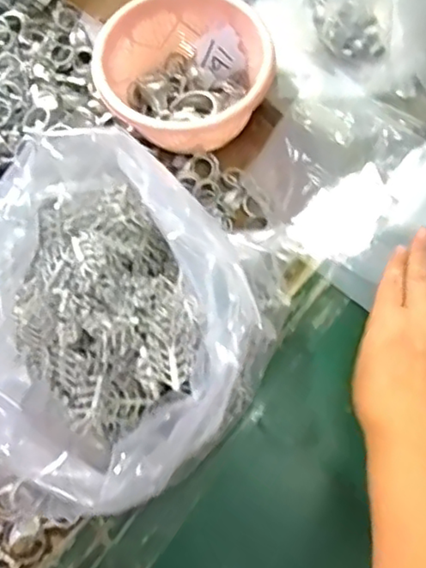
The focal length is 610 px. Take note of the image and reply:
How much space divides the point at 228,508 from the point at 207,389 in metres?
0.152

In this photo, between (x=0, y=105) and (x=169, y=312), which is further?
(x=0, y=105)

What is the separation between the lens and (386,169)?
1.679ft

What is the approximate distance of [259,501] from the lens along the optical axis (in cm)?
45.9

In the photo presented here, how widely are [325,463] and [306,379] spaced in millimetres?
60

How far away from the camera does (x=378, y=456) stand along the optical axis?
1.195 feet

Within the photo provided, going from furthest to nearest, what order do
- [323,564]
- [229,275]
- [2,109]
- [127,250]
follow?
[2,109] > [323,564] > [127,250] > [229,275]

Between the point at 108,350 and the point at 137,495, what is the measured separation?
82mm

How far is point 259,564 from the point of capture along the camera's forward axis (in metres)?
0.447

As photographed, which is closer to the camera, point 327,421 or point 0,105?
point 327,421

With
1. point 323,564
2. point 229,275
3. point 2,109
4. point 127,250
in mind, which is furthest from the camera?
point 2,109

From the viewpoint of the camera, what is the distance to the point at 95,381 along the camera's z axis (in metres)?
0.391

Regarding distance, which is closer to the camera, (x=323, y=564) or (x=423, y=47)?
(x=323, y=564)

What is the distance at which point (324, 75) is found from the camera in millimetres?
535

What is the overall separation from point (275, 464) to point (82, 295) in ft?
0.631

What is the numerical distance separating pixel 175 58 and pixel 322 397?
335mm

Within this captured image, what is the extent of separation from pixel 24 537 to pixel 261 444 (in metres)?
0.177

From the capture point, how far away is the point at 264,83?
49.0 cm

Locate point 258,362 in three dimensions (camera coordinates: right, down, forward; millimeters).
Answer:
(33, 55, 446)

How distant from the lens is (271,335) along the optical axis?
0.453 metres

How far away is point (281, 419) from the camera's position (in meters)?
0.471

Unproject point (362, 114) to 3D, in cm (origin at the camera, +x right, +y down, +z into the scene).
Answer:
(13.2, -15.0, 52.4)

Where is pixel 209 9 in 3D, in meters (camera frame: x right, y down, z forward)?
(-0.003, -0.252, 0.537)
